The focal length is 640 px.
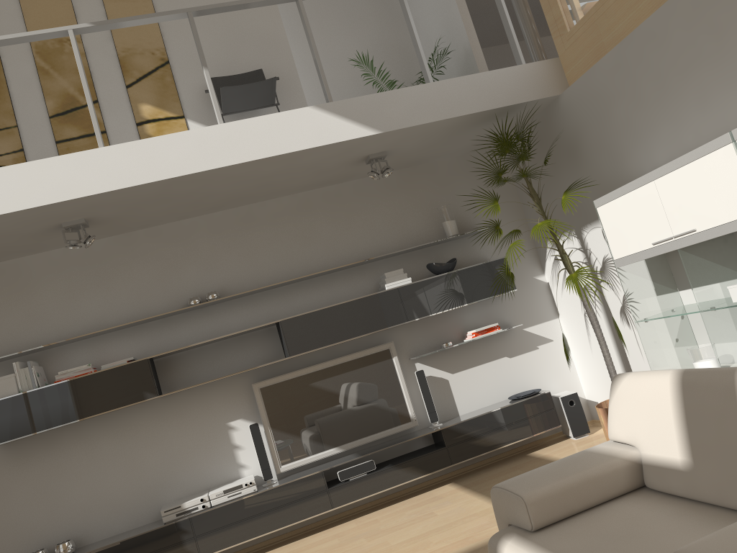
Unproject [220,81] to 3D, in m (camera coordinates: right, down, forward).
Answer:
(-1.26, -1.67, 5.44)

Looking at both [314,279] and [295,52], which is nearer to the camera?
[314,279]

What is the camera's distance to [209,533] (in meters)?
4.65

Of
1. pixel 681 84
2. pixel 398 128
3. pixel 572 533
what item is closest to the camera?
pixel 572 533

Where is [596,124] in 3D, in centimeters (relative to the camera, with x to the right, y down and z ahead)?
(167, -111, 467)

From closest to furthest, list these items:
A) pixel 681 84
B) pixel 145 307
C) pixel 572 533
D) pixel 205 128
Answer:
1. pixel 572 533
2. pixel 681 84
3. pixel 205 128
4. pixel 145 307

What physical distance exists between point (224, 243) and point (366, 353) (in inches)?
58.8

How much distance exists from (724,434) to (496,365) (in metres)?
3.61

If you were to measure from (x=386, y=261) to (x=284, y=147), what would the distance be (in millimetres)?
1586

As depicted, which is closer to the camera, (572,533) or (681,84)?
(572,533)

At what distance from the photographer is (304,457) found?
16.7 ft

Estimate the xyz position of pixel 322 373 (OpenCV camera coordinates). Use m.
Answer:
(-0.37, 0.79, 5.23)

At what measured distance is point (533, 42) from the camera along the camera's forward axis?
17.2 ft

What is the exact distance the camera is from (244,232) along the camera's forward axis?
5379 mm

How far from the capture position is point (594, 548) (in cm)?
209

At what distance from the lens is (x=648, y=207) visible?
3806 millimetres

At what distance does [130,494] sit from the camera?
4854mm

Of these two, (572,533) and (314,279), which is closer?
(572,533)

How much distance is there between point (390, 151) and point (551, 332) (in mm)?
2240

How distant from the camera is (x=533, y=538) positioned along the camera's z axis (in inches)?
92.0

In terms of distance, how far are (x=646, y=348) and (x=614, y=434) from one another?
5.71 feet

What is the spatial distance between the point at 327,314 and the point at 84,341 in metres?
1.89

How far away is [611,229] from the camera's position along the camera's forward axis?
4185 millimetres
